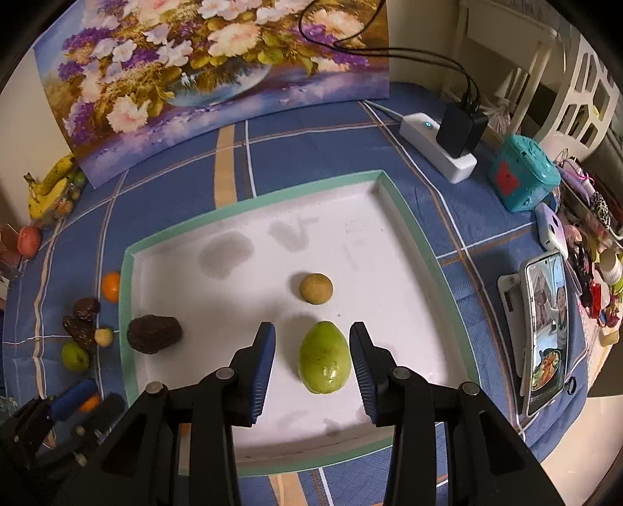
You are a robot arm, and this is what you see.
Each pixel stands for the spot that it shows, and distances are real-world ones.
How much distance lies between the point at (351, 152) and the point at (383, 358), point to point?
0.259 m
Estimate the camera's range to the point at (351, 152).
0.272 m
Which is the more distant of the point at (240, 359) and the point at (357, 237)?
the point at (357, 237)
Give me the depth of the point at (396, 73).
0.359 m
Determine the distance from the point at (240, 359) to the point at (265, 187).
0.207 m
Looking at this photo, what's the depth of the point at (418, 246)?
0.199 m
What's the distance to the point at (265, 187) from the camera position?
0.250 m
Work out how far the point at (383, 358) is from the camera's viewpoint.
0.087 m
